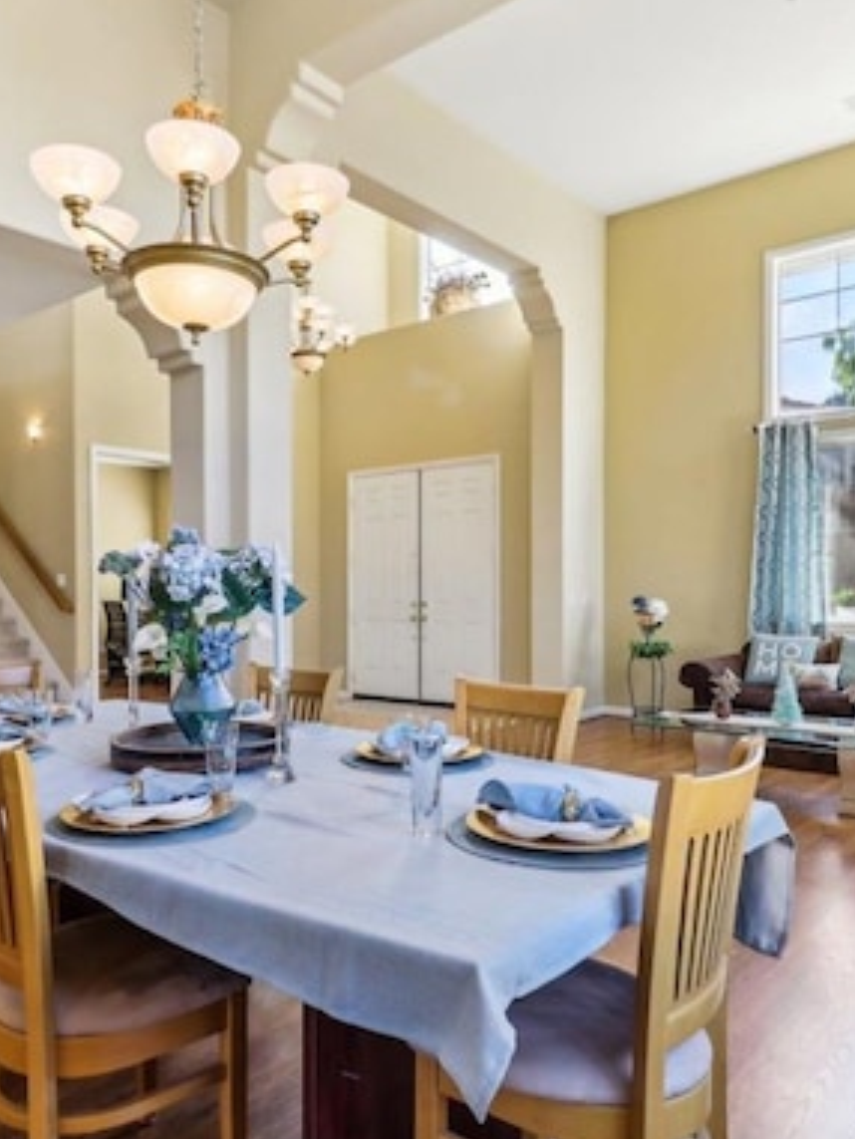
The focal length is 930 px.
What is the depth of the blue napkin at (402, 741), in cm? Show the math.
Edge pixels: (377, 750), (443, 724)
Physical span ≈ 16.9 cm
Span in pixels = √((443 - 377)² + (750 - 724)²) = 71 px
Distance = focal length × physical span / span in pixels = 930 × 16.9 / 71 = 221.4 cm
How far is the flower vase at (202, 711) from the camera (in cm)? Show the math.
Edge pixels: (201, 673), (201, 750)
Physical span ≈ 18.0 cm
Span in pixels = 750 - 673 = 77 px
Distance = focal length × physical span / span in pixels = 930 × 18.0 / 77 = 217.4 cm
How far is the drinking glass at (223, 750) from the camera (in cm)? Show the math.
Edge pixels: (228, 715), (223, 796)
Physical span ≈ 17.4 cm
Span in pixels = √((228 - 223)² + (796 - 715)²) = 81 px
Distance = focal length × physical span / span in pixels = 930 × 17.4 / 81 = 199.8 cm
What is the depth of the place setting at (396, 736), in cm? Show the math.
Edge pixels: (348, 756), (489, 755)
Physical span ≈ 33.7 cm
Span in pixels = √((489 - 348)² + (756 - 755)²) = 141 px
Distance = focal length × physical span / span in pixels = 930 × 33.7 / 141 = 222.3 cm
